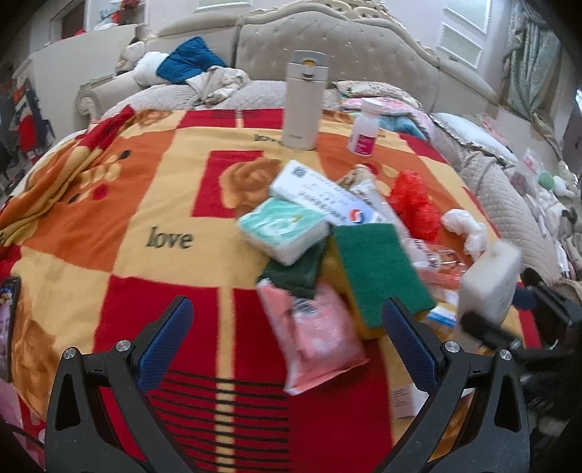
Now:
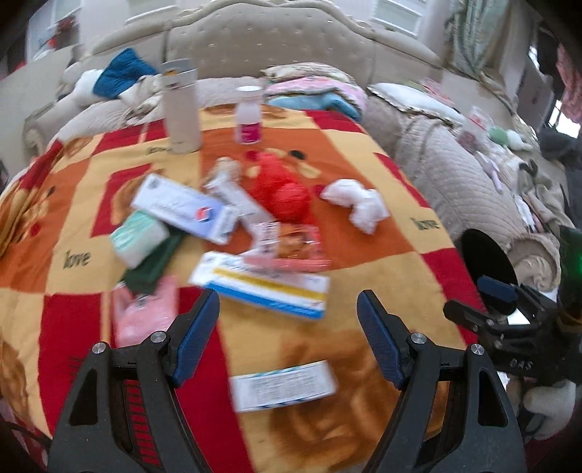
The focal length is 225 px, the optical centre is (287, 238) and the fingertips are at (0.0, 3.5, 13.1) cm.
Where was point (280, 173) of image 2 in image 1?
[423, 194]
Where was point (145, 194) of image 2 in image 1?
[288, 181]
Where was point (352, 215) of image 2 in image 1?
[466, 243]
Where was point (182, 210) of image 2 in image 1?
[334, 207]
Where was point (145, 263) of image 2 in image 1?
[300, 261]
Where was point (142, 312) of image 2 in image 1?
[316, 320]
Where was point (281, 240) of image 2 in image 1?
[441, 257]
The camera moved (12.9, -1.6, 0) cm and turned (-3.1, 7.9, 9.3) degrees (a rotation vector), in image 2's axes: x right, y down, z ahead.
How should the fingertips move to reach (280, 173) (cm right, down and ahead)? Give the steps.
Match in image 1: (423, 194)
Lens distortion: too large to triangulate
Depth by eye ≈ 25.0 cm
Right of the camera ≈ -0.9 cm
Down from the camera ≈ -7.4 cm
From the fingertips = (right, down, depth) - fingertips = (-0.9, -7.4, 25.0) - (0.0, 3.5, 13.1) = (-0.9, -10.9, 11.9) cm
Between the fingers? no
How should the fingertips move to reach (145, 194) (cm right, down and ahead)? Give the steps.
Match in image 1: (288, 181)
Lens distortion: too large to triangulate
Depth by eye ≈ 22.2 cm
Right of the camera ≈ -16.7 cm
Down from the camera ≈ -5.1 cm
From the fingertips = (right, down, depth) - fingertips = (-16.7, -5.1, 22.2) - (0.0, 3.5, 13.1) = (-16.7, -8.6, 9.1) cm
Between the fingers? no
